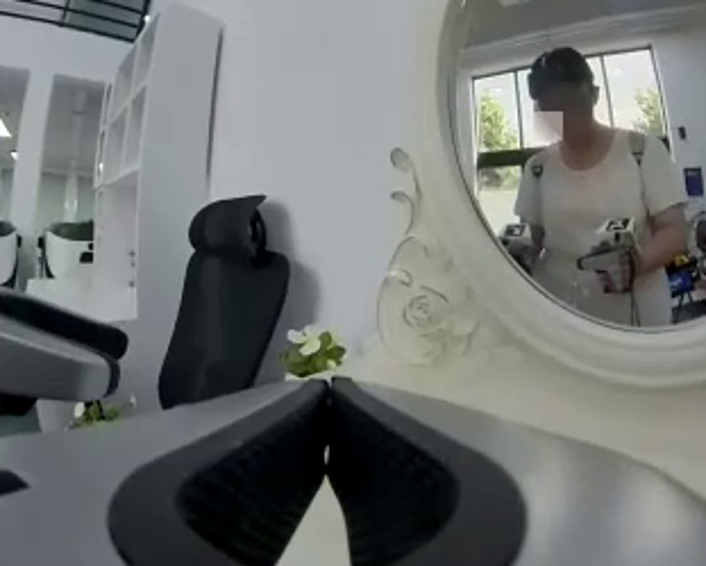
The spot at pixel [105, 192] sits 145.7 centimetres from the camera.
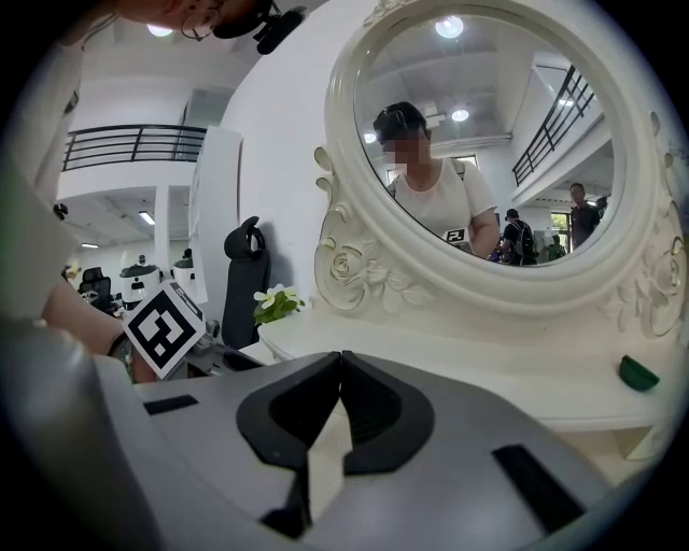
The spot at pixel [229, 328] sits 64.1 centimetres from the camera.
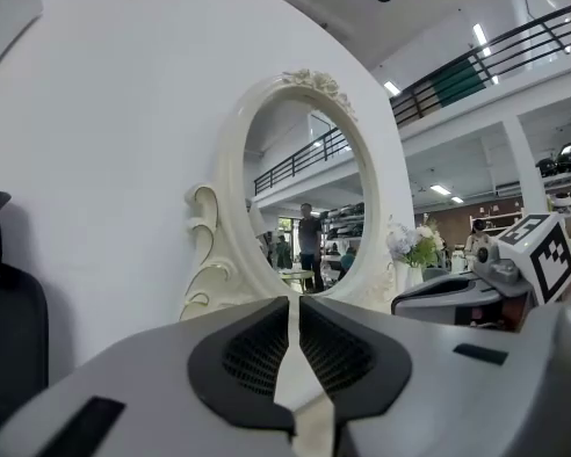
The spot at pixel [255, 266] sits 30.9 centimetres from the camera.
